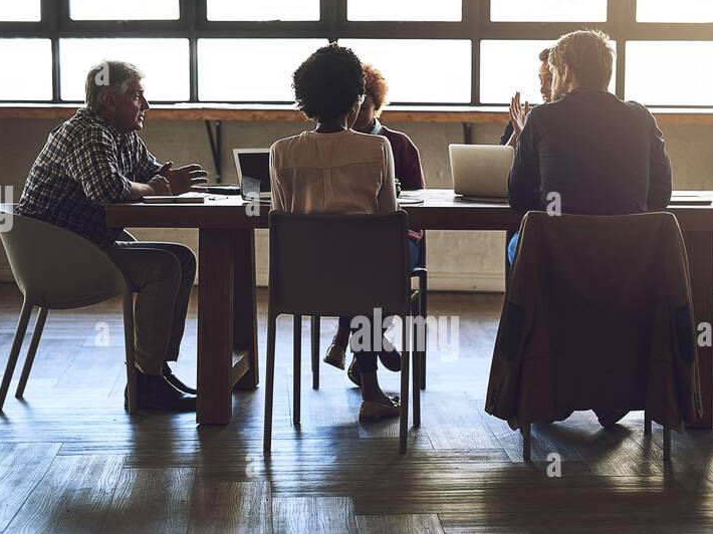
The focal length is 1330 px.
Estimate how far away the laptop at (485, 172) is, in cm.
461.7
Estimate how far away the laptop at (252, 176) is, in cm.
466.4
